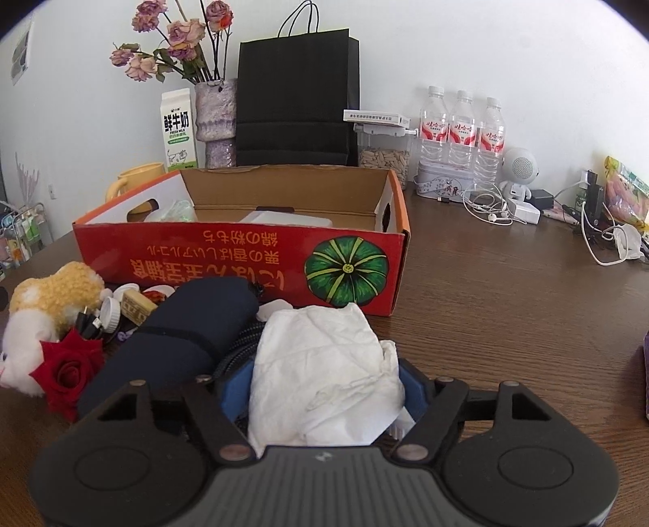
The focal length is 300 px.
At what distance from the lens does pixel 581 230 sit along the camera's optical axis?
0.46 meters

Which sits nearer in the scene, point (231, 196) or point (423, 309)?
point (423, 309)

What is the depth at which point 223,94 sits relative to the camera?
0.53 m

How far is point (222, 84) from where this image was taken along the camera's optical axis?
1.686 ft

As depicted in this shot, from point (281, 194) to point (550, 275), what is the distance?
0.38m

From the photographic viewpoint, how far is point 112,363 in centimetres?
14.0

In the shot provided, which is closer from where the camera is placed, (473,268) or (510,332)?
(510,332)

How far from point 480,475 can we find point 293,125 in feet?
2.06

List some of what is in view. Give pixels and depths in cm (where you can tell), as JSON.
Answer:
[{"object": "crumpled white cloth", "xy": [321, 365], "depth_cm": 12.8}, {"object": "seed jar", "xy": [385, 158], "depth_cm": 52.1}, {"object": "dark navy pouch", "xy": [183, 333], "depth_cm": 15.3}, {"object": "red rose", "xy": [67, 369]}, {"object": "white speaker", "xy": [519, 170], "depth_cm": 49.0}]

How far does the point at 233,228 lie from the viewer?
0.20 m

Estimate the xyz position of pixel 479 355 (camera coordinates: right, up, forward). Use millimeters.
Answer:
(113, -46, 198)

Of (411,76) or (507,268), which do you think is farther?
(411,76)

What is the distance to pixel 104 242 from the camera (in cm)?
23.0

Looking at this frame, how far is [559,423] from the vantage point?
0.06 m

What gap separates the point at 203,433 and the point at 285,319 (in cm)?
10.8

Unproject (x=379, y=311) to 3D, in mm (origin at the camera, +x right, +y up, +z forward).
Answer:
(42, -14, 229)

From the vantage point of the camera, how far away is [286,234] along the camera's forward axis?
0.662ft

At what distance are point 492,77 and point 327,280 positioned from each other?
620 millimetres
